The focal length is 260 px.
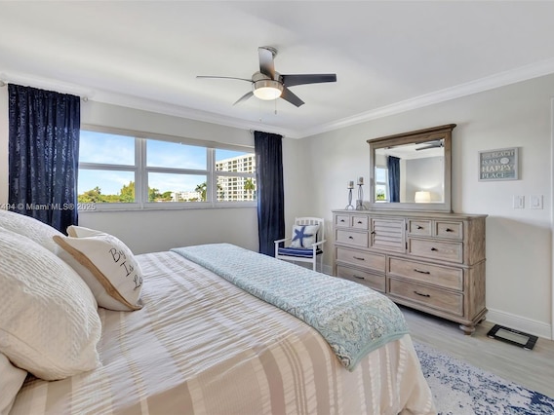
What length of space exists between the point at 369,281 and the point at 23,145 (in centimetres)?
396

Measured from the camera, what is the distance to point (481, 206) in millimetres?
2738

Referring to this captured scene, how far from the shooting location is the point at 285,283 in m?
1.52

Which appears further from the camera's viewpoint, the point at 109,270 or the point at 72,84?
the point at 72,84

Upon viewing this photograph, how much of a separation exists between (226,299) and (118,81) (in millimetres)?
2635

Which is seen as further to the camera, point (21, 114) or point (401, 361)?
point (21, 114)

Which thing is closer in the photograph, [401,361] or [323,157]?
[401,361]

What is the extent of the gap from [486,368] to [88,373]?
8.36 feet

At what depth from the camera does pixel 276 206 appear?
4.36 meters

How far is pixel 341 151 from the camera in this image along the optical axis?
4.15 metres

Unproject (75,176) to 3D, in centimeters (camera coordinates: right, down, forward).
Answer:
(-215, -33, 284)

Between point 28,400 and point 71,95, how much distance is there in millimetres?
3107

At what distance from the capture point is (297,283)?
1524mm

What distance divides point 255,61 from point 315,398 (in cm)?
242

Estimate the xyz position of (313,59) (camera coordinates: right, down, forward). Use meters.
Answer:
(0.32, -1.29, 2.27)

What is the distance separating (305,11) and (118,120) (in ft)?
8.25

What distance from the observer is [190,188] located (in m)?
3.76

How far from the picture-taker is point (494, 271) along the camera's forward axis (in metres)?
2.64

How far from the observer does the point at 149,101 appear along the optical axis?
3.25 m

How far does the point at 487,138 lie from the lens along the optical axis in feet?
8.80

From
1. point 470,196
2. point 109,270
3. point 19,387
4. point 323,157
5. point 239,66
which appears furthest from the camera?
point 323,157

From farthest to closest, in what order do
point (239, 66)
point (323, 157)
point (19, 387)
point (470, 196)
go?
point (323, 157)
point (470, 196)
point (239, 66)
point (19, 387)

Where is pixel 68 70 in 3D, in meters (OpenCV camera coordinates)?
(-1.96, -1.29, 2.50)
